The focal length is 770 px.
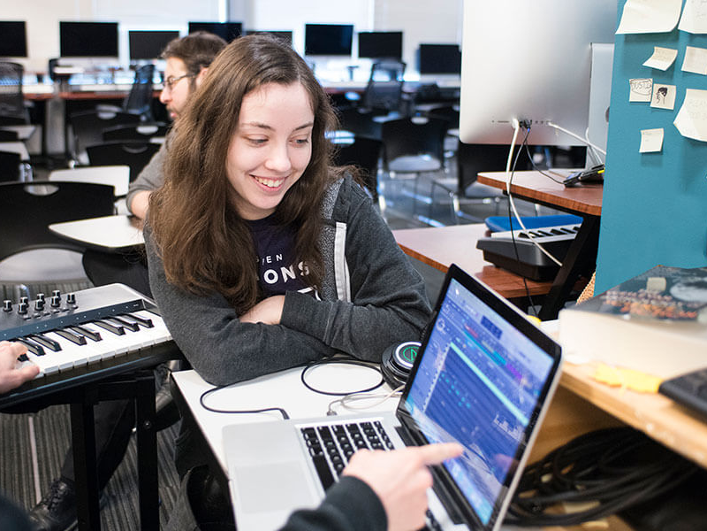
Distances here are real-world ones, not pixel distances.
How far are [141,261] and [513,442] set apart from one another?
185 cm

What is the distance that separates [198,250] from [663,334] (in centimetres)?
89

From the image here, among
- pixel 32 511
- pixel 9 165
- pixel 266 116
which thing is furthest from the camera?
pixel 9 165

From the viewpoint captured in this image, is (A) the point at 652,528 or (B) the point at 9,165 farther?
(B) the point at 9,165

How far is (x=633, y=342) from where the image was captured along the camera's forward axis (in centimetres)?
85

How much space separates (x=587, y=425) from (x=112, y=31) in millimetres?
8488

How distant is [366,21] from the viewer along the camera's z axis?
10.0 m

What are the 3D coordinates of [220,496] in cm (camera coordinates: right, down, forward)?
(-26, 45, 149)

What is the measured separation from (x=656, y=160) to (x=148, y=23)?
875 centimetres

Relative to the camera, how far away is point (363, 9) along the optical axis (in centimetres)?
997

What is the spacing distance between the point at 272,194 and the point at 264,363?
0.34 meters

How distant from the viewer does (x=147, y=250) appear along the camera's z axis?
5.04 feet

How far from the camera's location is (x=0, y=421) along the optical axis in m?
2.64

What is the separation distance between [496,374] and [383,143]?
15.7 feet

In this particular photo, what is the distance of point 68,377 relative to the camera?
1.38 metres

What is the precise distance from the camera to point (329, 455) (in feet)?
3.45

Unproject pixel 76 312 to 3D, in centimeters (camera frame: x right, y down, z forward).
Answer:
(-59, 10, 161)

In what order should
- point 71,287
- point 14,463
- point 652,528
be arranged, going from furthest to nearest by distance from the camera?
point 71,287
point 14,463
point 652,528

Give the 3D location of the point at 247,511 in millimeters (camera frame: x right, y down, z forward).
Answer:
(-130, 302, 945)

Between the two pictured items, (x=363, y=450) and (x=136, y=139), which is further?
(x=136, y=139)

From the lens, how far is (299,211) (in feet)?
5.24

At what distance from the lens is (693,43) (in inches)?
56.9

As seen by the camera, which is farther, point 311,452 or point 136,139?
point 136,139
